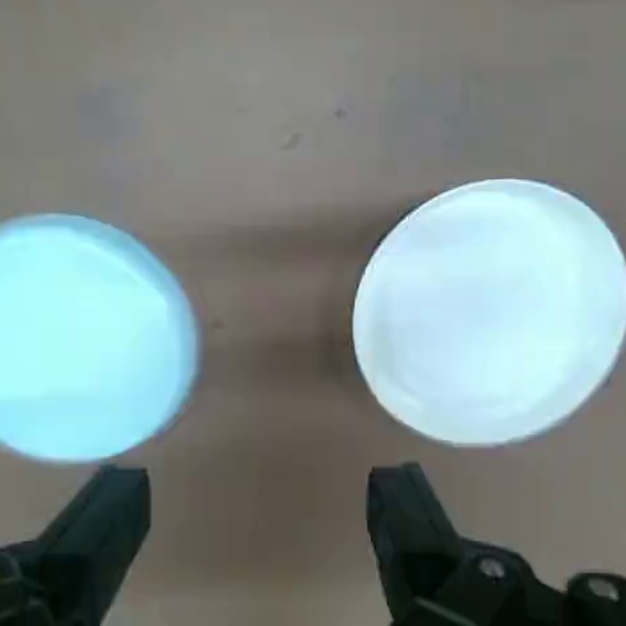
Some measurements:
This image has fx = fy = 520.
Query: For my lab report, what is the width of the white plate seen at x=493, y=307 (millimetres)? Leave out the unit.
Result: 188
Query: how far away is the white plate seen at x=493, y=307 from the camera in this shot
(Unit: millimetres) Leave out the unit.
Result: 358
